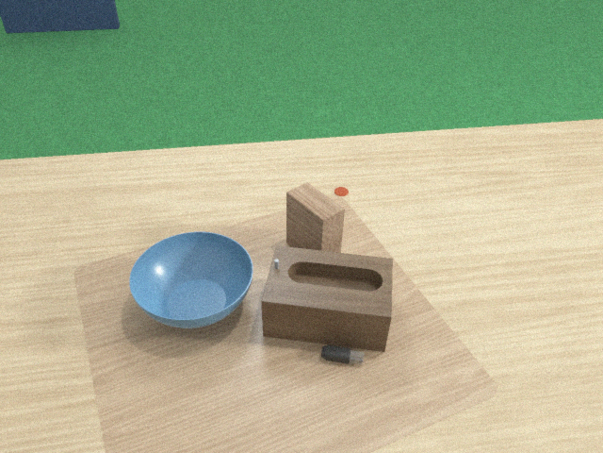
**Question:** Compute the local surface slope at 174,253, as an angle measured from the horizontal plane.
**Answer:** ~59 degrees

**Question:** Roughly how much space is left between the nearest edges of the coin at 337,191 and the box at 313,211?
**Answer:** ~3.9 in

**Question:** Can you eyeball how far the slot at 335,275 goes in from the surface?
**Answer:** ~0.8 in

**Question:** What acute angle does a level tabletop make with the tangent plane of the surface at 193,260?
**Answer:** ~48 degrees

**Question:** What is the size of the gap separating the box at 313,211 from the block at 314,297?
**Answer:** ~0.9 in

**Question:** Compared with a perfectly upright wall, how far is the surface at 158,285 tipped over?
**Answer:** ~45 degrees

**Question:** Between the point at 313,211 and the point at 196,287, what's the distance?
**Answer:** ~6.8 in

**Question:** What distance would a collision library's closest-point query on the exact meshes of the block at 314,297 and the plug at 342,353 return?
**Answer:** ~0.3 in

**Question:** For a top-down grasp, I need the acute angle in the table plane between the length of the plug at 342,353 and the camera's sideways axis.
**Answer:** ~11 degrees

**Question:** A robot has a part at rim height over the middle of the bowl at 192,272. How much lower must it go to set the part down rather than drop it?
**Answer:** ~2.0 in

